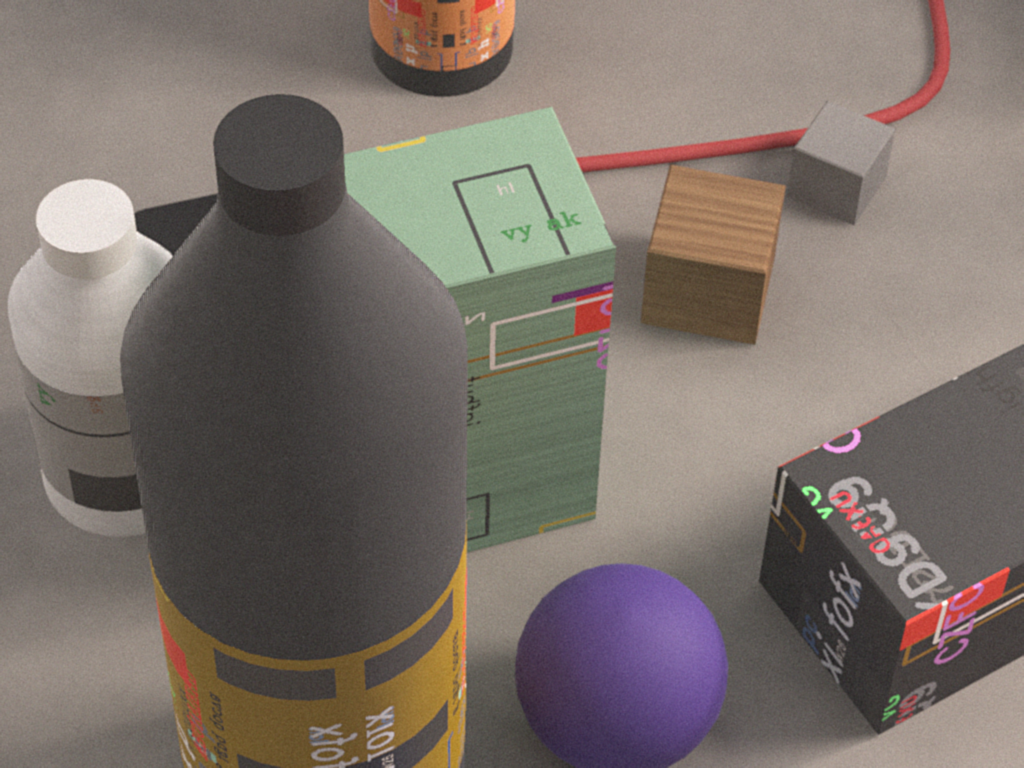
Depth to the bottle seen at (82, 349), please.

848mm.

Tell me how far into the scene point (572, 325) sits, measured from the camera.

840mm.

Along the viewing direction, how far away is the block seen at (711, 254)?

951mm.

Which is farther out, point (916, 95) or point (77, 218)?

Point (916, 95).

